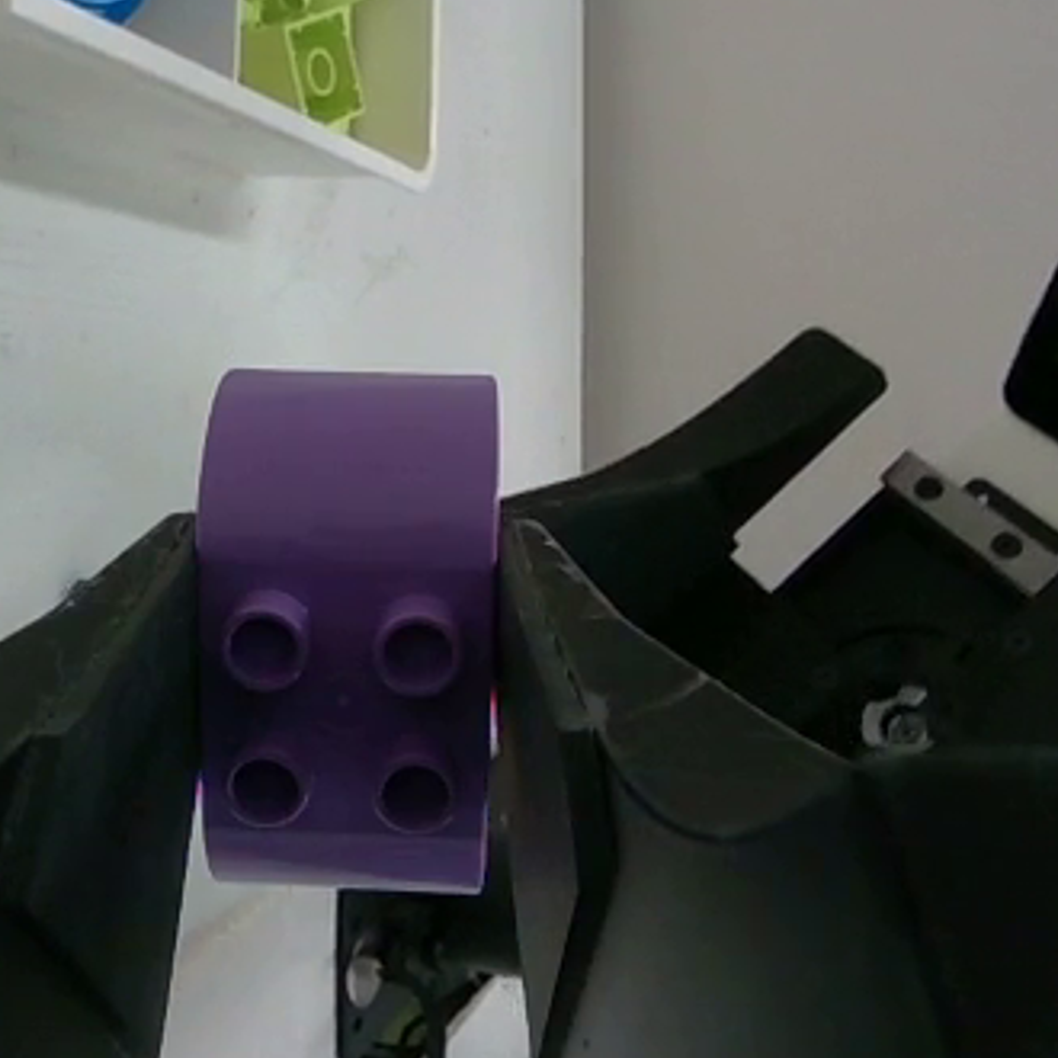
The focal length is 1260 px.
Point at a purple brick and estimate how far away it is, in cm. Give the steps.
Location: (344, 482)
Opposite edges: (347, 376), (347, 883)
Size in pixels = 883 - 376 = 507 px
True size ~ 5.6 cm
Distance from the camera = focal length * true size / size in pixels = 1260 * 5.6 / 507 = 13.9 cm
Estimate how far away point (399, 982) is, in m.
0.501
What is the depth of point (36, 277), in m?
0.321
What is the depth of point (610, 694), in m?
0.091
